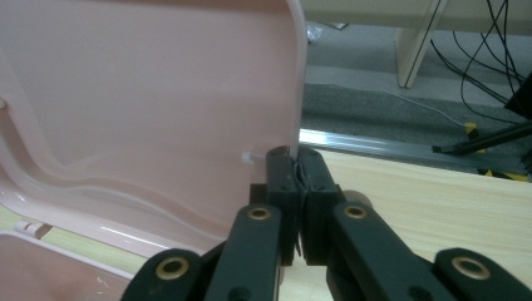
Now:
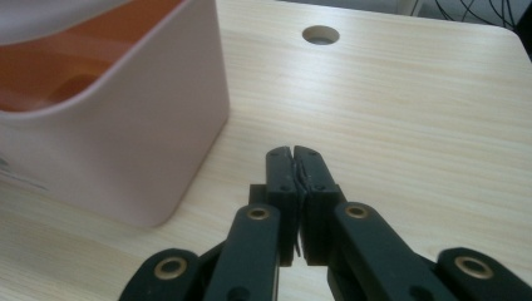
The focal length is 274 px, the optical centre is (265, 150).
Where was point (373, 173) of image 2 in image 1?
out of view
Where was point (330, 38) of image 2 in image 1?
hidden
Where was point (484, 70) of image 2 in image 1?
out of view
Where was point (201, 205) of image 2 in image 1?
out of view
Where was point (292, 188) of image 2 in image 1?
on the gripper
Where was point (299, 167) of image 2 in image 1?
on the gripper
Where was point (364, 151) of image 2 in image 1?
out of view
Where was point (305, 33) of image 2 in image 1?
hidden
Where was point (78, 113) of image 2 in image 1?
out of view
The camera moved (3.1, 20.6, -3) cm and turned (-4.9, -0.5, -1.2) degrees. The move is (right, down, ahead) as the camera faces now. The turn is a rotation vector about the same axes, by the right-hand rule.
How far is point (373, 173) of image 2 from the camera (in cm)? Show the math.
Match in image 1: out of view, so can't triangulate
Depth by eye ≈ 22.7 cm
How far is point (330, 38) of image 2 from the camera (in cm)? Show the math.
Match in image 1: hidden, so can't triangulate
Depth by eye ≈ 37.1 cm
